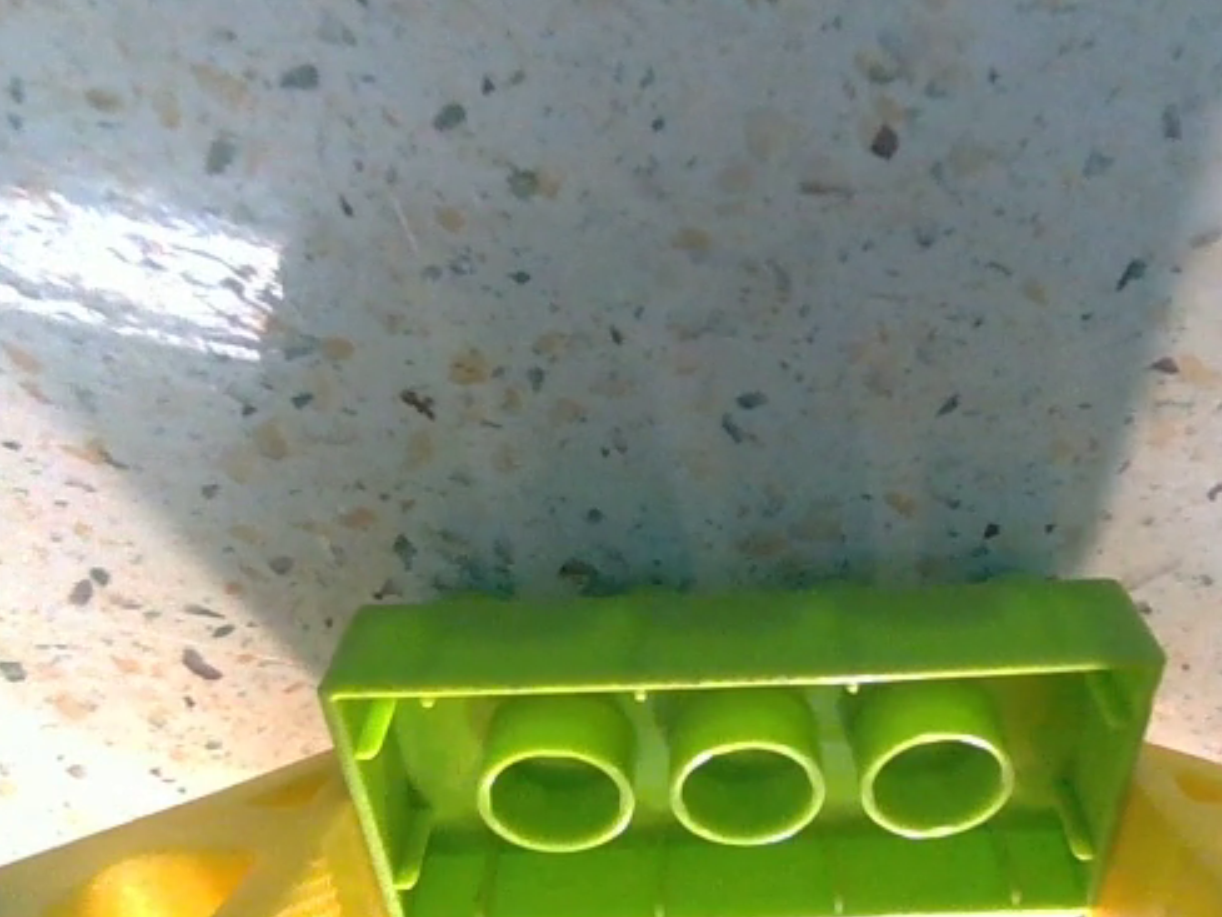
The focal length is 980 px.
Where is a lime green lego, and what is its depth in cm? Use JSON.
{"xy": [645, 760], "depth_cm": 8.5}
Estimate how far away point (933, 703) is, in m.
0.077
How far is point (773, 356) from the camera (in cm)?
7.6
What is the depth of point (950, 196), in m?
0.071
